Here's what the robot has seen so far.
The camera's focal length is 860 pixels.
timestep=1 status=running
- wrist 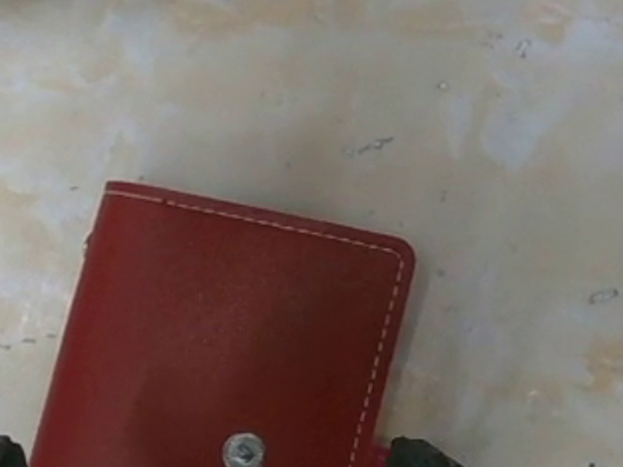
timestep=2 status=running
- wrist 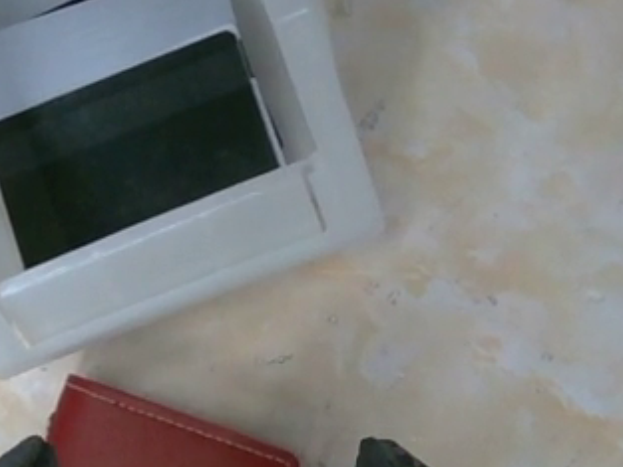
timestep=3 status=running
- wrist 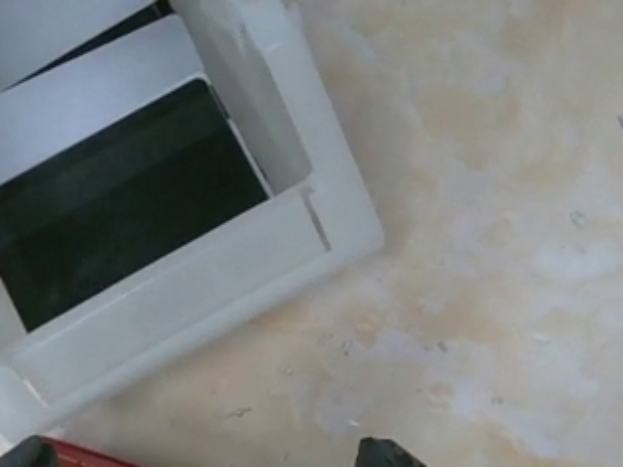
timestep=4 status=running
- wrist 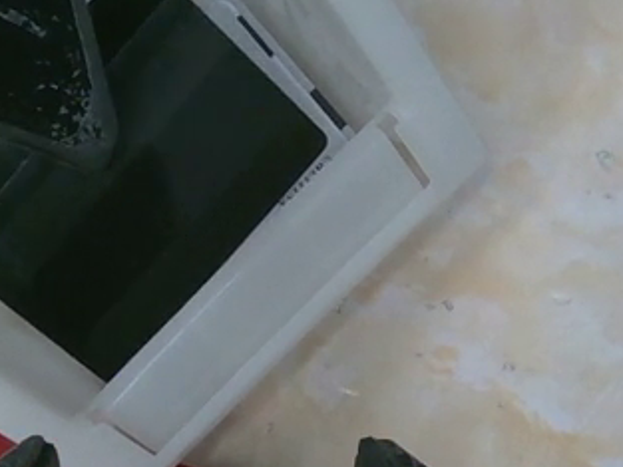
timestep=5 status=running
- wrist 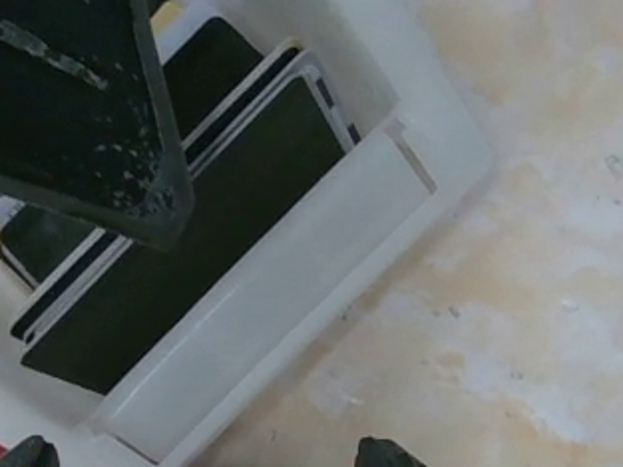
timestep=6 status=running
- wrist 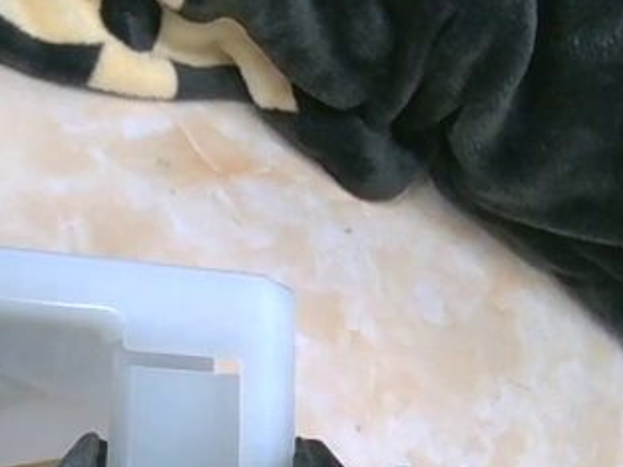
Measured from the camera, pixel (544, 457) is 38 centimetres away.
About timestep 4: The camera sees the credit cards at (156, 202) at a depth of 20 centimetres.
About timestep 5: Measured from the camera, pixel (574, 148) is 23 centimetres away.
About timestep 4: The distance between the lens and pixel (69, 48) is 18 centimetres.
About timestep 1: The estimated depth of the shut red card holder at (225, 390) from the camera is 18 centimetres.
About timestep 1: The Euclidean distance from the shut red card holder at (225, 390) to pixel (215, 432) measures 1 centimetre.
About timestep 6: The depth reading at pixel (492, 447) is 37 centimetres.
